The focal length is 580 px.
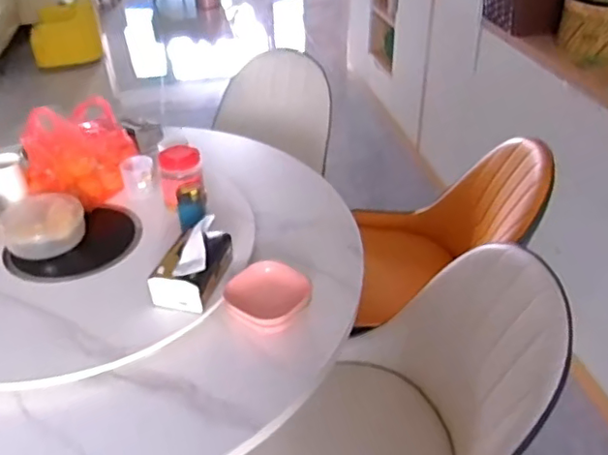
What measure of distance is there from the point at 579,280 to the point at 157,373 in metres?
1.56

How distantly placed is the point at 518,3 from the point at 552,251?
0.90m

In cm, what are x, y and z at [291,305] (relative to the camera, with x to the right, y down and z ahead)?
(-2.2, 14.0, 105.0)

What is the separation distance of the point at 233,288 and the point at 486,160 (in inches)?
35.15

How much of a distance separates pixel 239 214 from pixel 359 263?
0.958 feet

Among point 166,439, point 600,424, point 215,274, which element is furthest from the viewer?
point 600,424

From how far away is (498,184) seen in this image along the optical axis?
1.54 metres

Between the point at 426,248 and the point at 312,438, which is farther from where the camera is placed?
the point at 426,248

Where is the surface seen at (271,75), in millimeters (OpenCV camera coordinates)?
(-112, -524, 2006)

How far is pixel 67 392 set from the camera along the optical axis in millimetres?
952

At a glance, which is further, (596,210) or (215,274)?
(596,210)

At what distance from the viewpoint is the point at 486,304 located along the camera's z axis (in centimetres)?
117.4

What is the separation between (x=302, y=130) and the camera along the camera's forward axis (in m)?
2.05

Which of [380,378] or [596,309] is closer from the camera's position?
[380,378]

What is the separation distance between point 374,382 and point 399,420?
0.10m

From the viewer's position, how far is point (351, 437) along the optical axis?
1.29m

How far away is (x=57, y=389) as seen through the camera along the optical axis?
3.142 ft

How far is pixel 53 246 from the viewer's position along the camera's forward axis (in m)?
1.21

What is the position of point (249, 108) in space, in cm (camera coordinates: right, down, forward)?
(-19.7, -42.8, 209.8)

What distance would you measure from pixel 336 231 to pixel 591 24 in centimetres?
127.7

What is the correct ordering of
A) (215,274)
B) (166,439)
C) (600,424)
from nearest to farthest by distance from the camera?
1. (166,439)
2. (215,274)
3. (600,424)

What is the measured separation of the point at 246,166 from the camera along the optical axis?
1.54 m

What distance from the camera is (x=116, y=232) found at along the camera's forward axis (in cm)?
128.0
